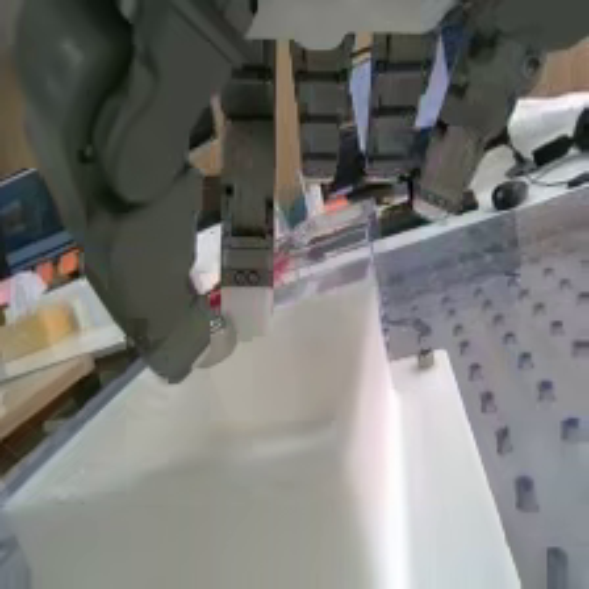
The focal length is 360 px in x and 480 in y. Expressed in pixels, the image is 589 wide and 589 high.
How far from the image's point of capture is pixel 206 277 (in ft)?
3.848

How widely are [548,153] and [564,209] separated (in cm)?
71.2

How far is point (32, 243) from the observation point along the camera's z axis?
6.349ft

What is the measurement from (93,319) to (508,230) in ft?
4.346

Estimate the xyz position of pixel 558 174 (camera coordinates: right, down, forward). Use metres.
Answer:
(0.613, -0.210, 0.840)

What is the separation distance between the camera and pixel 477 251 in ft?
1.218

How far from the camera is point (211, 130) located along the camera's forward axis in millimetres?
1249

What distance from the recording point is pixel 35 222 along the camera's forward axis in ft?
6.298

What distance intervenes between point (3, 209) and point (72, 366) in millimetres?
1425

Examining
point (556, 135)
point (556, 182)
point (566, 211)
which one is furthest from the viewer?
point (556, 135)

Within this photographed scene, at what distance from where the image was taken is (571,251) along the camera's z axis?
29.2 cm

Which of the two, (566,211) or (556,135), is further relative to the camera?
(556,135)

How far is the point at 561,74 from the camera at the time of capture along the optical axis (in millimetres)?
2089

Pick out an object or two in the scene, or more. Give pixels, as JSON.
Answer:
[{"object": "larger nut", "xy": [219, 319]}]

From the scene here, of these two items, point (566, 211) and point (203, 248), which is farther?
point (203, 248)

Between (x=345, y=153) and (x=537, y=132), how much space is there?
1.770 ft

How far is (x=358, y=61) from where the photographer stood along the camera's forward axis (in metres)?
1.082

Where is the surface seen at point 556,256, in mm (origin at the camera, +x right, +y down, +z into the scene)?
(212, -23, 294)
